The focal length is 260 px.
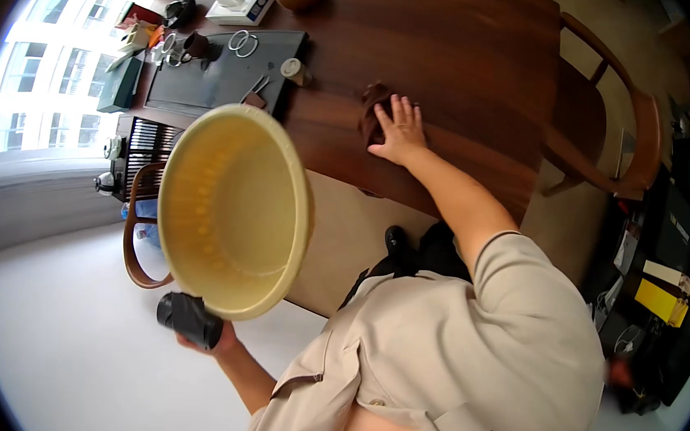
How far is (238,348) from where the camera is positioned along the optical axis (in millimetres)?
386

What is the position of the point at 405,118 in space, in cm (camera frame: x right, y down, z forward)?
(13.1, -21.4, 52.0)

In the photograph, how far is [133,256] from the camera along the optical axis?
1097 millimetres

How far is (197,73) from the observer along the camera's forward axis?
2.286 ft

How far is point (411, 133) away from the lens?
50.9cm

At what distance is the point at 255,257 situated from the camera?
519 mm

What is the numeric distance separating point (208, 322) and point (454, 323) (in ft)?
1.10

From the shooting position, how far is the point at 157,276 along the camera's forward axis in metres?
1.10

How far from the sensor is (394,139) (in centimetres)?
50.6

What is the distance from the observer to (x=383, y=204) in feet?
4.60

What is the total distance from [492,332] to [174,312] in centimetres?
40.7

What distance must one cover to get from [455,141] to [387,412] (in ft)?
1.69

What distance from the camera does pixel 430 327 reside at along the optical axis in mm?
217

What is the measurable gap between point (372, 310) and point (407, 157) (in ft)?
1.00

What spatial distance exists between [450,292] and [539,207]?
48.73 inches

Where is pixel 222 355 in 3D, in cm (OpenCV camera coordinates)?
(-22.1, 24.7, 36.5)

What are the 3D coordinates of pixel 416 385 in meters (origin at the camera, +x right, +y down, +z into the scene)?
(0.057, 0.138, 0.167)

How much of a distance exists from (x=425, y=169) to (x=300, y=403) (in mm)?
410
